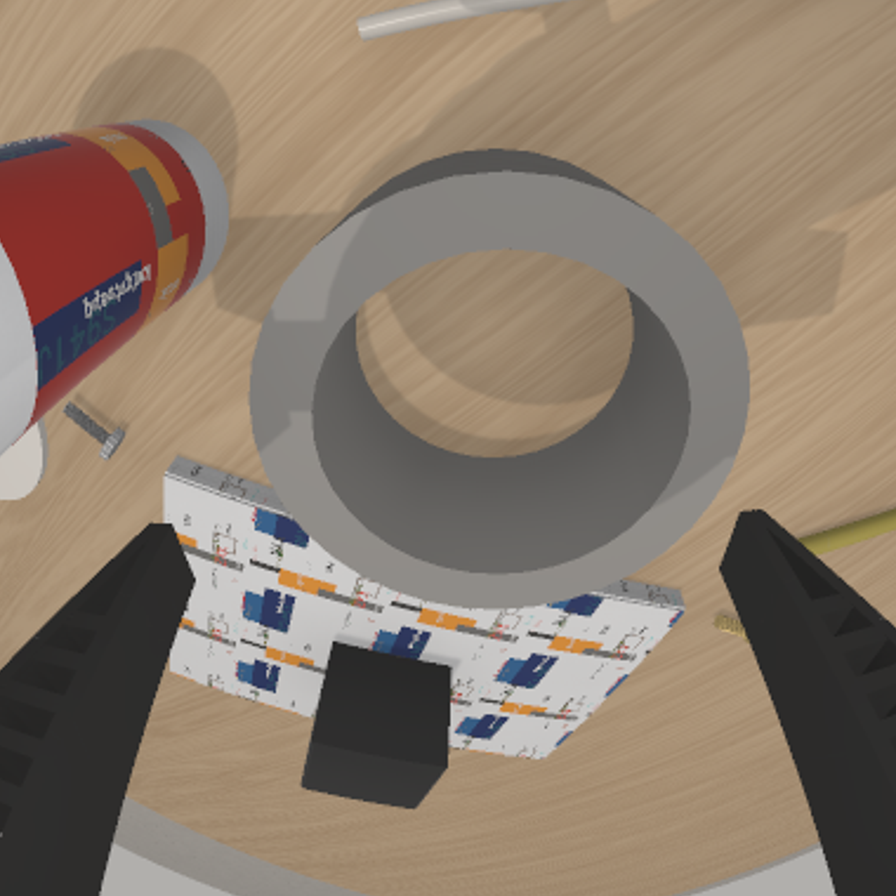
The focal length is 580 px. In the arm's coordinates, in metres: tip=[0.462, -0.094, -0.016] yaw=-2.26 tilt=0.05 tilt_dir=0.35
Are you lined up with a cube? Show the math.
Cube: pixel (380, 727)
Going straight down, the gripper lands at: (464, 354)
Gap right in the image ≈ -0.029 m
Gap up in the image ≈ -0.120 m
Image right, in the arm's axes = (cos(yaw), sin(yaw)) = (cos(-2.26), sin(-2.26)) = (-0.636, -0.772)
Image up, in the arm's axes = (-sin(yaw), cos(yaw)) = (0.772, -0.636)
Move = gap right × image right + gap up × image up = -0.029 × (-0.636, -0.772) + (-0.120) × (0.772, -0.636) = (-0.074, 0.099) m
Target = tip + move = (0.462, -0.094) + (-0.074, 0.099) = (0.388, 0.005) m
Distance to move = √((-0.074)² + 0.099²) = 0.124 m
Lined up (within 0.02 m)? 0.124 ≥ 0.02, so no
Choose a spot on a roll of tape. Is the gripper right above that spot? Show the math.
Roll of tape: pixel (524, 501)
Going straight down, the gripper lands at: (464, 354)
Gap right in the image ≈ 0.016 m
Gap up in the image ≈ -0.034 m
Image right, in the arm's axes = (cos(yaw), sin(yaw)) = (cos(-2.26), sin(-2.26)) = (-0.636, -0.772)
Image up, in the arm's axes = (-sin(yaw), cos(yaw)) = (0.772, -0.636)
Move = gap right × image right + gap up × image up = 0.016 × (-0.636, -0.772) + (-0.034) × (0.772, -0.636) = (-0.036, 0.009) m
Target = tip + move = (0.462, -0.094) + (-0.036, 0.009) = (0.426, -0.085) m
Distance to move = √((-0.036)² + 0.009²) = 0.037 m
Lined up (within 0.02 m)? 0.037 ≥ 0.02, so no
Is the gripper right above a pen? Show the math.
Pen: pixel (866, 526)
Going straight down, the gripper lands at: (464, 354)
Gap right in the image ≈ 0.154 m
Gap up in the image ≈ -0.070 m
Image right, in the arm's axes = (cos(yaw), sin(yaw)) = (cos(-2.26), sin(-2.26)) = (-0.636, -0.772)
Image up, in the arm's axes = (-sin(yaw), cos(yaw)) = (0.772, -0.636)
Move = gap right × image right + gap up × image up = 0.154 × (-0.636, -0.772) + (-0.070) × (0.772, -0.636) = (-0.152, -0.074) m
Target = tip + move = (0.462, -0.094) + (-0.152, -0.074) = (0.310, -0.168) m
Distance to move = √((-0.152)² + (-0.074)²) = 0.169 m
Lined up (within 0.02 m)? 0.169 ≥ 0.02, so no
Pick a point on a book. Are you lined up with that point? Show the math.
Book: pixel (314, 602)
Going straight down, the gripper lands at: (464, 354)
Gap right in the image ≈ -0.055 m
Gap up in the image ≈ -0.092 m
Image right, in the arm's axes = (cos(yaw), sin(yaw)) = (cos(-2.26), sin(-2.26)) = (-0.636, -0.772)
Image up, in the arm's axes = (-sin(yaw), cos(yaw)) = (0.772, -0.636)
Move = gap right × image right + gap up × image up = -0.055 × (-0.636, -0.772) + (-0.092) × (0.772, -0.636) = (-0.036, 0.101) m
Target = tip + move = (0.462, -0.094) + (-0.036, 0.101) = (0.426, 0.007) m
Distance to move = √((-0.036)² + 0.101²) = 0.107 m
Lined up (within 0.02 m)? 0.107 ≥ 0.02, so no
